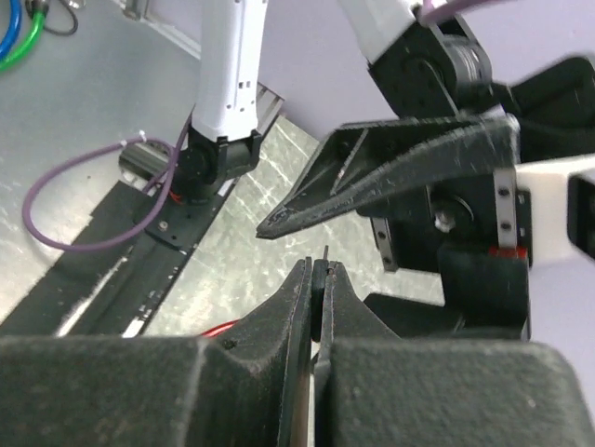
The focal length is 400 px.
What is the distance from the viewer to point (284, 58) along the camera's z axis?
73.9 cm

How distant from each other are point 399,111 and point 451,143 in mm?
119

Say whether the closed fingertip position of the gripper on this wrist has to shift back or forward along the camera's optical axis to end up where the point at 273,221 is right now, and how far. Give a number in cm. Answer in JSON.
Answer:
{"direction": "forward", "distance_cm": 4.1}

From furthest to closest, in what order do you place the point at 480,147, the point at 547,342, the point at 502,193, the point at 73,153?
the point at 547,342
the point at 73,153
the point at 502,193
the point at 480,147

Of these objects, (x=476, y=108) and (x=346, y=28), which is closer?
(x=476, y=108)

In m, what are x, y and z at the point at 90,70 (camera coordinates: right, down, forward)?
(-0.307, -0.229, 0.629)

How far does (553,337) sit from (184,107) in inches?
33.41

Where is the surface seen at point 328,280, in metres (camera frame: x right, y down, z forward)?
(0.010, 0.017, 0.121)

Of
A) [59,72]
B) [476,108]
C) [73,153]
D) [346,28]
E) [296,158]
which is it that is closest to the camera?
[476,108]

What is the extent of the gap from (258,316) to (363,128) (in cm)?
14.9

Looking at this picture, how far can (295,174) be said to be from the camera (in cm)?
73.3

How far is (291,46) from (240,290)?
43.7 cm

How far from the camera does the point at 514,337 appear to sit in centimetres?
20.8

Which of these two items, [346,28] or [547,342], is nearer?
[346,28]

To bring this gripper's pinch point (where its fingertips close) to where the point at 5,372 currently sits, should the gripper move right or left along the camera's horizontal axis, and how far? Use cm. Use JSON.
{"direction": "left", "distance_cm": 3.2}

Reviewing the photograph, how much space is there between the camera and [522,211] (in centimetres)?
20.0

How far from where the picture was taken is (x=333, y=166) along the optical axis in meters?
0.23

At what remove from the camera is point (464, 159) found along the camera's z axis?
17.9 centimetres

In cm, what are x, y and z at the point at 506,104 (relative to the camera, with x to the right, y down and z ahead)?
(13.6, -7.7, 25.0)

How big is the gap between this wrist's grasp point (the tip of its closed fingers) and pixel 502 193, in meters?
0.12

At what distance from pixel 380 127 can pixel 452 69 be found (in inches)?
3.51

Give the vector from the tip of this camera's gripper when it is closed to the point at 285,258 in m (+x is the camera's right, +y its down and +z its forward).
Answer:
(-0.026, 0.036, 0.488)

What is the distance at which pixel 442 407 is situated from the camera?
0.096ft

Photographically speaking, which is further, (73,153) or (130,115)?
(130,115)

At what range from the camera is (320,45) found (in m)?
0.70

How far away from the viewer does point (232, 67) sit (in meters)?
0.43

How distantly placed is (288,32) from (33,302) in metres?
0.55
